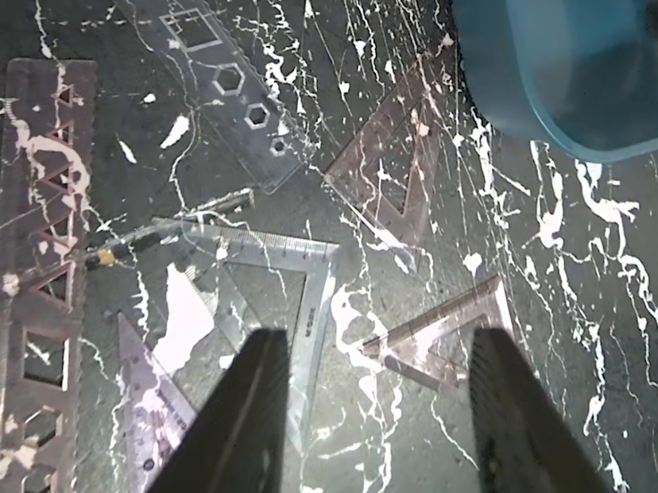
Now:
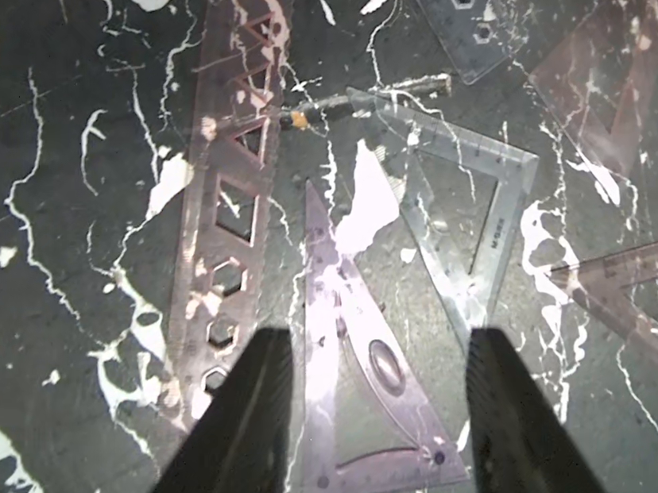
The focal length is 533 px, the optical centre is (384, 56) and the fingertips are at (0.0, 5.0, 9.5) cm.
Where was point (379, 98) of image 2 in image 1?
[185, 222]
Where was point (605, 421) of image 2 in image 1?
[427, 468]
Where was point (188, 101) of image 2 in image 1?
out of view
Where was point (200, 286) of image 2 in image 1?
[11, 442]
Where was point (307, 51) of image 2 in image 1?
[110, 191]
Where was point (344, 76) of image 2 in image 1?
[149, 208]
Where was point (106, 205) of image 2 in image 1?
out of view
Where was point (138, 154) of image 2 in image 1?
out of view
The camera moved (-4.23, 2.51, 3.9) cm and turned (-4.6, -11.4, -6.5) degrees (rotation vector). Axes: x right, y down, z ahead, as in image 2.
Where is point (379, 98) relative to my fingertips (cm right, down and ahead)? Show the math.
Match in image 1: (185, 222)
Lens distortion: small
Without the rotation = (185, 222) rotated by (4.6, 11.4, 6.5) degrees = (288, 153)
Parallax in x = 288 − 379 = -91 px
Pixels from centre = 288 − 384 = -96 px
Depth = (focal length × move right − pixels from centre × move ahead) ÷ parallax = (533 × (-4.23) − (-96) × 3.9) ÷ (-91) = (-2254.59 − (-374.4)) ÷ (-91) = -1880.19 ÷ (-91) = 20.7 cm
Right of the camera = (x − centre x) × depth ÷ focal length = (379 − 384) × 20.7 ÷ 533 = -0.2 cm
Down from the camera = (y − centre y) × depth ÷ focal length = (98 − 56) × 20.7 ÷ 533 = 1.6 cm
Offset = (right, down, depth) − fingertips = (-0.2, 1.6, 20.7) − (0.0, 5.0, 9.5) = (-0.2, -3.4, 11.2) cm
Is that point where the fingertips would close? no
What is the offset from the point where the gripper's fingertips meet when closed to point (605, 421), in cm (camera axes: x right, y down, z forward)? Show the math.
Match in image 1: (427, 468)
Lens distortion: small
Without the rotation = (427, 468) rotated by (4.6, 11.4, 6.5) degrees = (487, 421)
Parallax in x = 487 − 605 = -118 px
Pixels from centre = 487 − 384 = 103 px
Depth = (focal length × move right − pixels from centre × move ahead) ÷ parallax = (533 × (-4.23) − 103 × 3.9) ÷ (-118) = (-2254.59 − 401.7) ÷ (-118) = -2656.29 ÷ (-118) = 22.5 cm
Right of the camera ≈ 9.4 cm
Down from the camera ≈ 14.5 cm
Offset = (right, down, depth) − fingertips = (9.4, 14.5, 22.5) − (0.0, 5.0, 9.5) = (9.4, 9.5, 13.0) cm
Is that point where the fingertips would close? no
